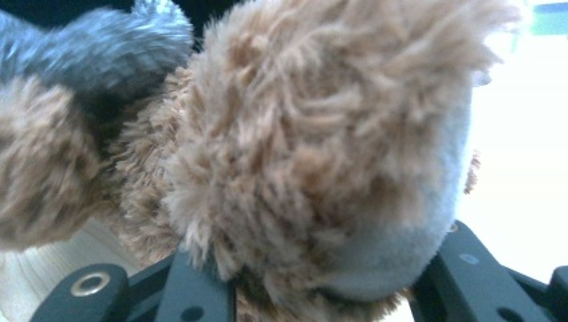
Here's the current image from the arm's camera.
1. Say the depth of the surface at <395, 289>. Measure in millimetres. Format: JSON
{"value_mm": 66}
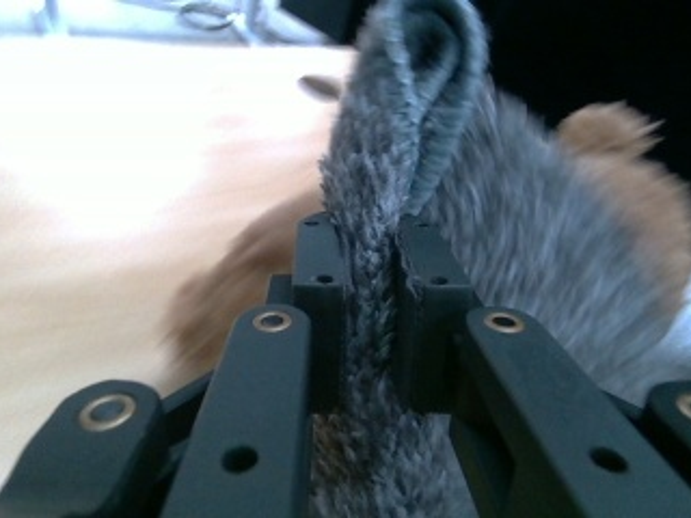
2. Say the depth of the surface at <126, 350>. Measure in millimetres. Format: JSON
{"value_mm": 219}
